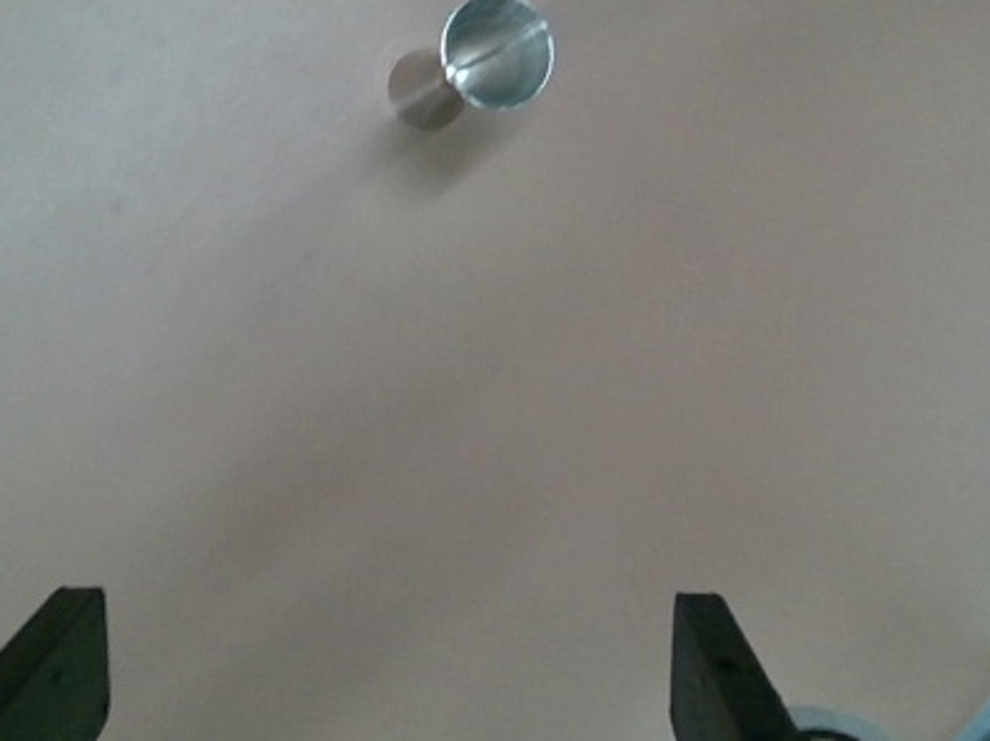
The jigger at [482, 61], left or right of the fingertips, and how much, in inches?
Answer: right: 0.8 inches
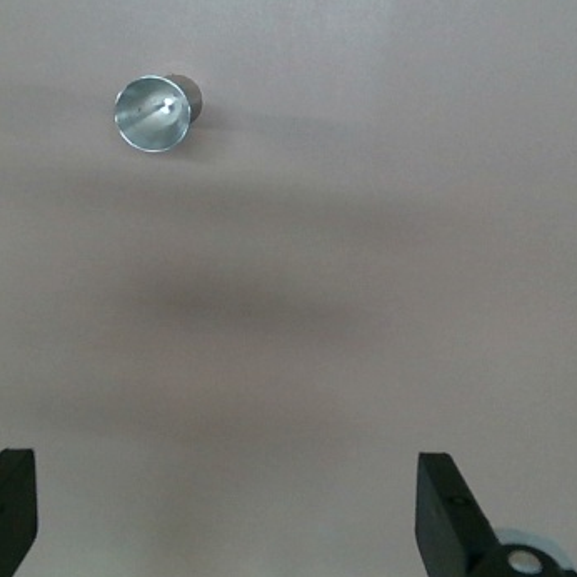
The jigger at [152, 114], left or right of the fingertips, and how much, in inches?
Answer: left: 2.6 inches
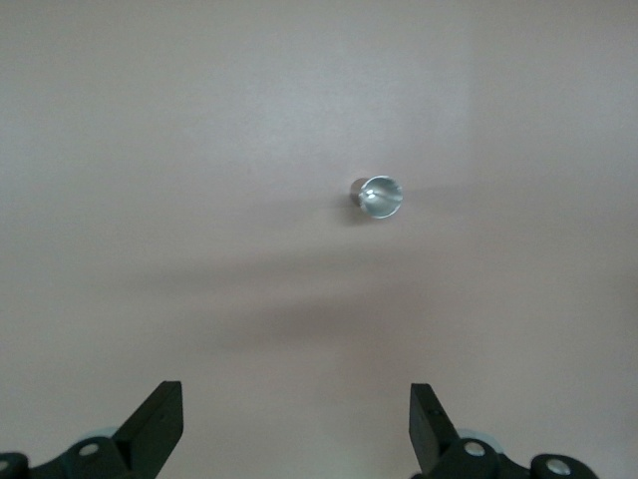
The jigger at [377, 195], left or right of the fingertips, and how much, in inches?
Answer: right: 2.9 inches
